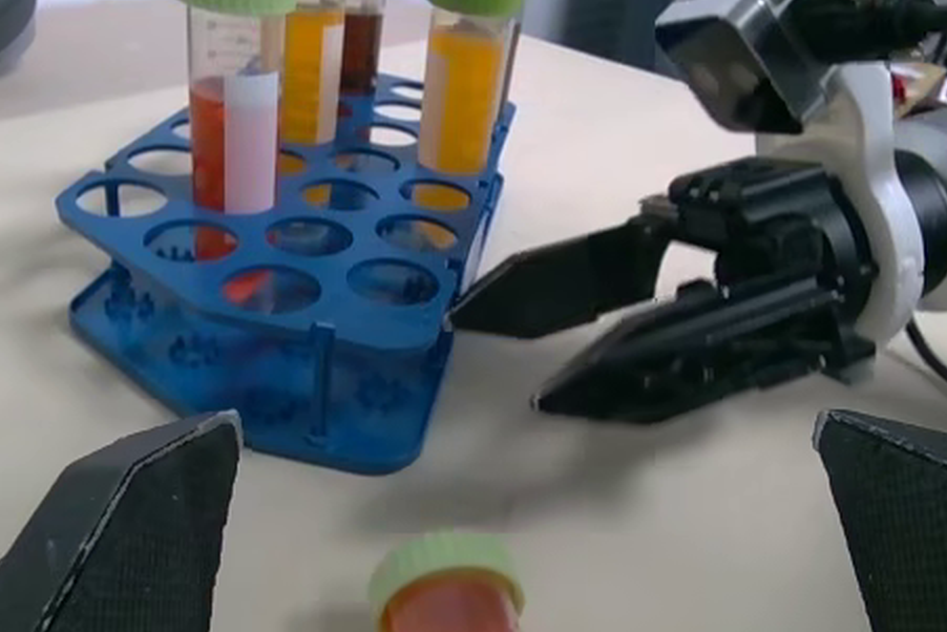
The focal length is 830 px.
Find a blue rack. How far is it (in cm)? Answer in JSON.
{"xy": [311, 328], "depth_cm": 22.9}
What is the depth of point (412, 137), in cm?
38.5
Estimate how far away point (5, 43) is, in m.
0.48
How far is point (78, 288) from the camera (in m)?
0.30
